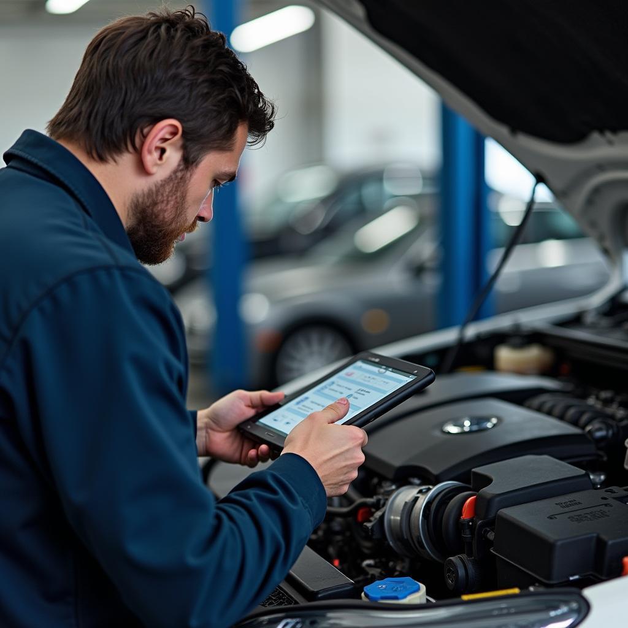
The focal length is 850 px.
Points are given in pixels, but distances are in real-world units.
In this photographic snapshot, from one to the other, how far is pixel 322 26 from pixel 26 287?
13934 mm

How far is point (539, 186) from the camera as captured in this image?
238cm

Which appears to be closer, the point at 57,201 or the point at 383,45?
the point at 57,201

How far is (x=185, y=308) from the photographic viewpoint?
21.5 ft

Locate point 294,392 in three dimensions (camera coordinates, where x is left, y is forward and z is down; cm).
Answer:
(4, 179, 17)

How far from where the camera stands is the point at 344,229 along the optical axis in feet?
26.0

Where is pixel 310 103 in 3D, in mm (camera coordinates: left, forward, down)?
(68, 14523, -3575)

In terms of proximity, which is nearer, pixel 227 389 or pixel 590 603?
pixel 590 603

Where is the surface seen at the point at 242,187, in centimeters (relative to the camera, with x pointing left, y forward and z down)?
(48, 571, -85)

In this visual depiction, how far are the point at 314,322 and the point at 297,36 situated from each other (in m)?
9.69

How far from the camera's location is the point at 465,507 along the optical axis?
147 cm

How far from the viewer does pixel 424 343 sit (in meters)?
2.57

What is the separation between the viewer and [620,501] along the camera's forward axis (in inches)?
56.8

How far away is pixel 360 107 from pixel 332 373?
1289 cm

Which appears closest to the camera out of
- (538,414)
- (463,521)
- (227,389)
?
(463,521)

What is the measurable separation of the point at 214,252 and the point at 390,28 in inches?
142

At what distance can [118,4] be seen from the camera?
8.27 m

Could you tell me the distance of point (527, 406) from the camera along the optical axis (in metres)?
2.07

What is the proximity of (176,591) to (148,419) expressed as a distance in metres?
0.21

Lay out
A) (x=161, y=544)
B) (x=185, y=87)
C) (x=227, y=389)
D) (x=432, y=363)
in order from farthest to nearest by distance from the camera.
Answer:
(x=227, y=389) → (x=432, y=363) → (x=185, y=87) → (x=161, y=544)

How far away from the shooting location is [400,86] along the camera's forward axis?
14.1 meters

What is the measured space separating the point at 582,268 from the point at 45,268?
5.51m

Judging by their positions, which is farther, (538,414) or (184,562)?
(538,414)
